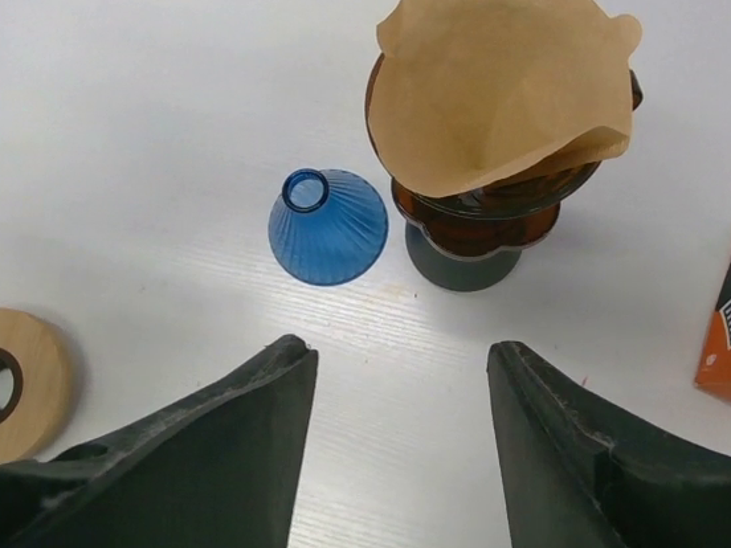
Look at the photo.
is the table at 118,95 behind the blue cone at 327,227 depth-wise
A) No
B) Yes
B)
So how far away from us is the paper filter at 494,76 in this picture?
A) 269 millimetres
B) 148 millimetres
A)
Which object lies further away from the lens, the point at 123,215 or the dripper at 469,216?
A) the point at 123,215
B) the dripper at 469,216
A)
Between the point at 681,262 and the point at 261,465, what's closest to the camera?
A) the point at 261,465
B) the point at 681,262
A)
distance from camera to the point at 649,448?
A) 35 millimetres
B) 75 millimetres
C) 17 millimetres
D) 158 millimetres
B)
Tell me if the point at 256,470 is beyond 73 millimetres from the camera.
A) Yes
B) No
A)
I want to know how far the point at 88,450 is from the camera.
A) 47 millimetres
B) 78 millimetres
B)
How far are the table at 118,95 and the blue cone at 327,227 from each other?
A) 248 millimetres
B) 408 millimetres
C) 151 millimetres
A)
